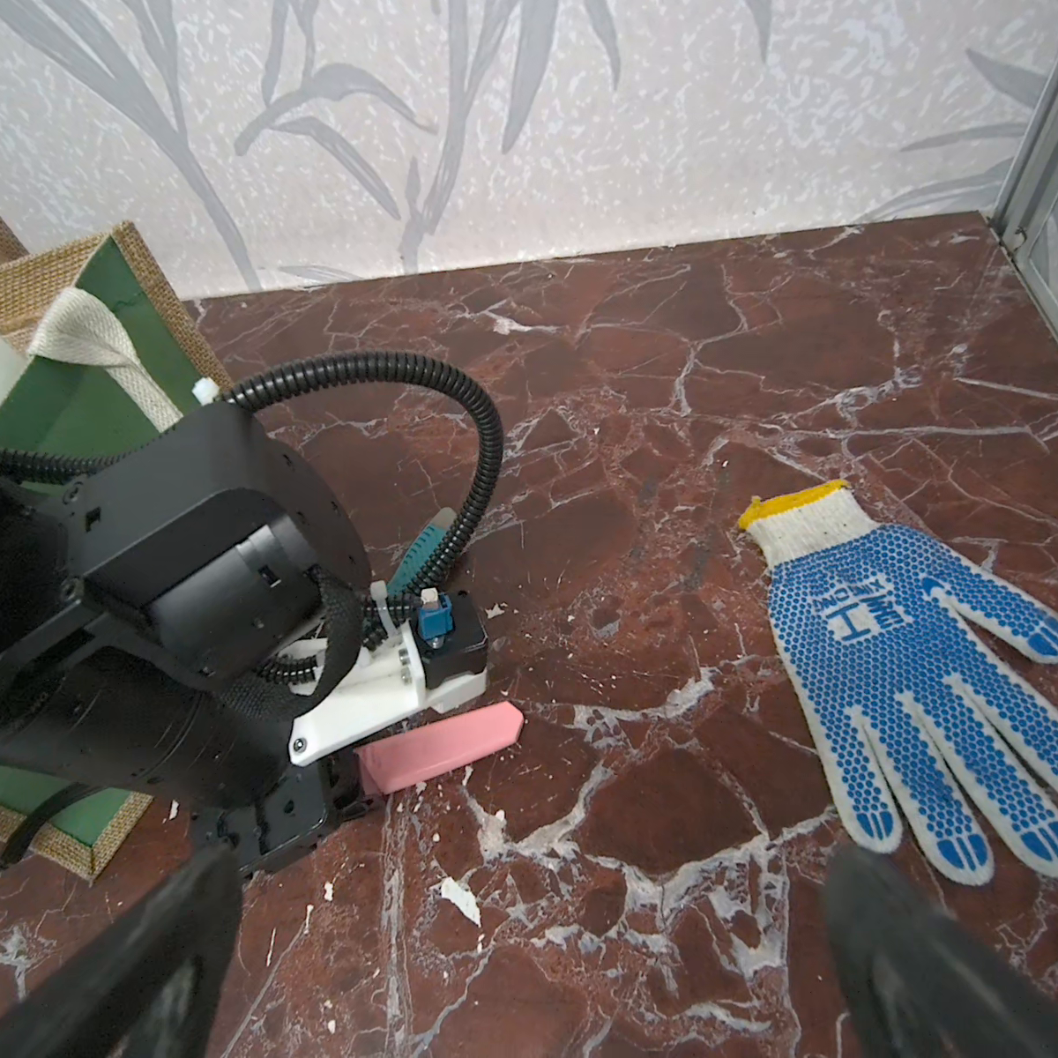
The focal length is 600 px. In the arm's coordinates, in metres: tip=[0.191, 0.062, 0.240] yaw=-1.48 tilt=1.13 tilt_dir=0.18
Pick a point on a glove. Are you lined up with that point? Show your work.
Glove: pixel (920, 711)
Where the gripper would land, going straight down: (624, 973)
Error right in the picture ≈ 0.166 m
Error up in the picture ≈ 0.106 m
Picture right, in the arm's axes = (cos(yaw), sin(yaw)) = (cos(-1.48), sin(-1.48)) = (0.091, -0.996)
Picture up, in the arm's axes = (-sin(yaw), cos(yaw)) = (0.996, 0.091)
Move = error right × picture right + error up × picture up = 0.166 × (0.091, -0.996) + 0.106 × (0.996, 0.091) = (0.121, -0.156) m
Target = tip + move = (0.191, 0.062) + (0.121, -0.156) = (0.312, -0.094) m
Length of the move = √(0.121² + (-0.156)²) = 0.197 m
Lined up (within 0.02 m)? 0.197 ≥ 0.02, so no
